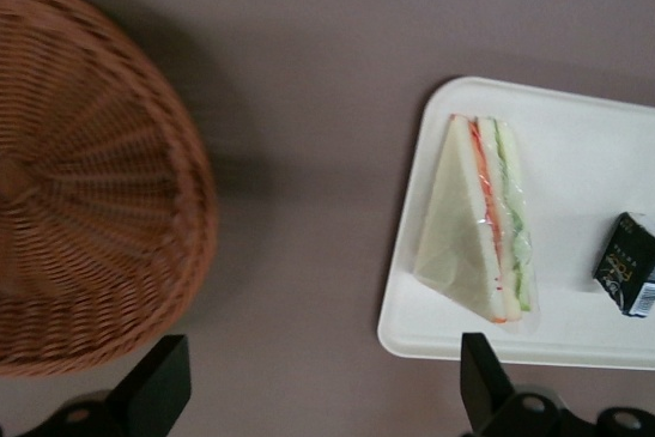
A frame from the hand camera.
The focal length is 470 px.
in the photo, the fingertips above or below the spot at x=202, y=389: above
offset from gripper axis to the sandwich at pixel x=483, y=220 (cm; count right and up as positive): (8, 0)
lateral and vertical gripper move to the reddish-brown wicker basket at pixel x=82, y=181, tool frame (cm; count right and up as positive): (-20, 3)
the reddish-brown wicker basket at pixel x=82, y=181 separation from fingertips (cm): 27
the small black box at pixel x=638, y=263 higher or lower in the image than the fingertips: higher
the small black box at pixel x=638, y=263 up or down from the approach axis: down
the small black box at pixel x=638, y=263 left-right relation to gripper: right
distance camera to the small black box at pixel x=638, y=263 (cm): 38
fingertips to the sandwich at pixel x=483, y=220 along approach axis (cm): 16
